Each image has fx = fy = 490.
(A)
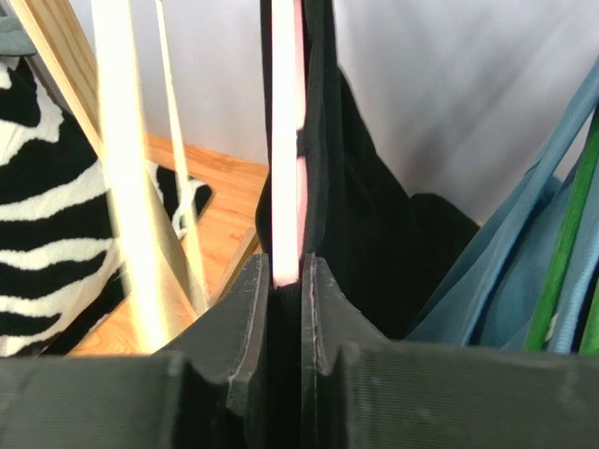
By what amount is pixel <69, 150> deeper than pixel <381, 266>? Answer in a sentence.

The distance from the camera to pixel <69, 150> exceeds that to pixel <381, 266> by 12.7 centimetres.

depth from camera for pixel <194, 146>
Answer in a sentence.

In this image, the depth of pixel <194, 146> is roughly 76.8 centimetres.

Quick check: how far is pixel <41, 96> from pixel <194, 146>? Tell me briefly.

From pixel <41, 96> to pixel <194, 146> it is 23.5 centimetres.

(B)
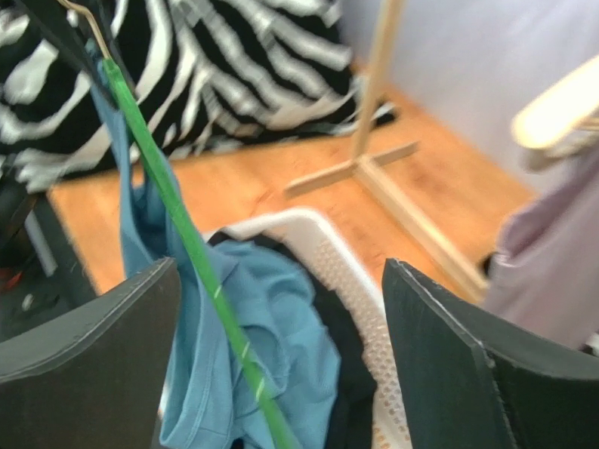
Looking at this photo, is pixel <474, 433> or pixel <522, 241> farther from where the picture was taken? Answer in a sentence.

Seen from the camera, of pixel <474, 433> and pixel <522, 241> the further one is pixel <522, 241>.

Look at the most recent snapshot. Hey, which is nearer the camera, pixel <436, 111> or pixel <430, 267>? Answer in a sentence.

Measured from the camera, the closer of pixel <436, 111> and pixel <430, 267> is pixel <430, 267>.

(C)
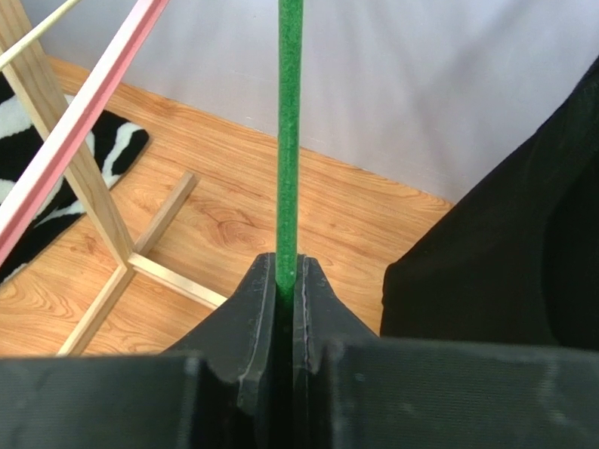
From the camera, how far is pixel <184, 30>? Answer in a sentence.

Seen from the camera, pixel <184, 30> lies at a depth of 56.8 centimetres.

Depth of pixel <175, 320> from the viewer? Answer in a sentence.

The distance between the camera and pixel <175, 320> comes out to 55.8 centimetres.

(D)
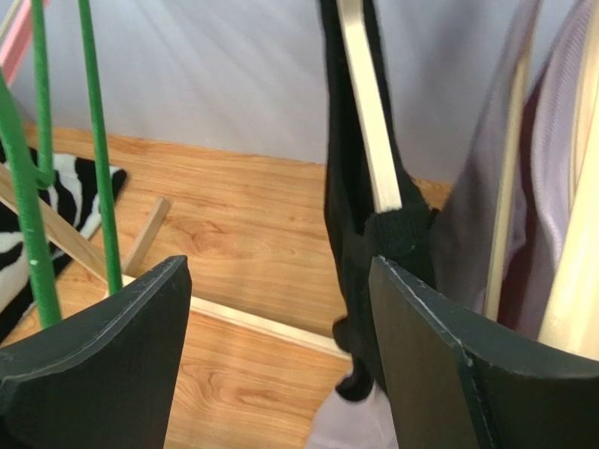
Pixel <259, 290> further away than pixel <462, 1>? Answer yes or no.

yes

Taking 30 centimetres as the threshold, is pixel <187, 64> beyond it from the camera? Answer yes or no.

yes

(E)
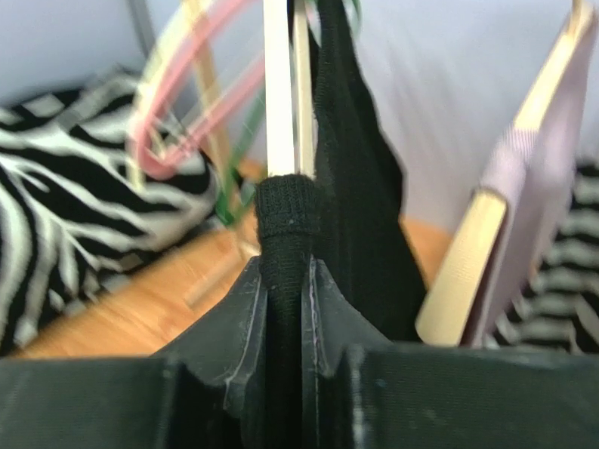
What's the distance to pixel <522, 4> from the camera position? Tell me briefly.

The depth of pixel <522, 4> is 61.5 centimetres.

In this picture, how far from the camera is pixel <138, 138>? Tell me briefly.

Measured from the camera, pixel <138, 138> is 43.3 centimetres away.

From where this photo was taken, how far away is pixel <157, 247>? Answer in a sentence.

The estimated depth of pixel <157, 247> from the camera is 87.6 centimetres.

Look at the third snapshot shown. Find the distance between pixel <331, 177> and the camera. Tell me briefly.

The depth of pixel <331, 177> is 66.6 centimetres.

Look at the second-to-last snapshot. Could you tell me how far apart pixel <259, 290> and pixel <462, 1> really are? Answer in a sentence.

A straight line from pixel <259, 290> to pixel <462, 1> would be 41.2 centimetres long.

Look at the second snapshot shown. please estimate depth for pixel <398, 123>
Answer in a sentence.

Relative to the camera, pixel <398, 123> sits at a depth of 96.0 centimetres.

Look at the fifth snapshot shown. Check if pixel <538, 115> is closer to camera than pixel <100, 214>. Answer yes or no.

yes

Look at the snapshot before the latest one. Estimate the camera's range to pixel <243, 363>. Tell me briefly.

Pixel <243, 363> lies at roughly 60.9 centimetres from the camera.

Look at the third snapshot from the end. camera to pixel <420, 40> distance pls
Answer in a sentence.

Seen from the camera, pixel <420, 40> lies at a depth of 46.9 centimetres.

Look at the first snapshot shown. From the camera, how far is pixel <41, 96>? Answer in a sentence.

From where the picture was taken, pixel <41, 96> is about 60.2 centimetres away.

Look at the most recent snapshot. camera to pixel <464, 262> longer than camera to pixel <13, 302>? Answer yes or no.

no

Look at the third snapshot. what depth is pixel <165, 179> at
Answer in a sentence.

Seen from the camera, pixel <165, 179> lies at a depth of 63.5 centimetres.

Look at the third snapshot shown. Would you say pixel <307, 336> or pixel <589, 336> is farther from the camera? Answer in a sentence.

Checking pixel <307, 336> against pixel <589, 336>, the farther from the camera turns out to be pixel <589, 336>.

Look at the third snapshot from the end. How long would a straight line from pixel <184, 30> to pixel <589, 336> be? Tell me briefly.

As the crow flies, pixel <184, 30> to pixel <589, 336> is 51.8 centimetres.

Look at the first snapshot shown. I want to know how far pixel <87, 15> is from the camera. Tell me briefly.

Pixel <87, 15> has a depth from the camera of 61.5 centimetres.

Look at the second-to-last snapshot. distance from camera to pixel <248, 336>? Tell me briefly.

Pixel <248, 336> lies at roughly 62.3 centimetres from the camera.

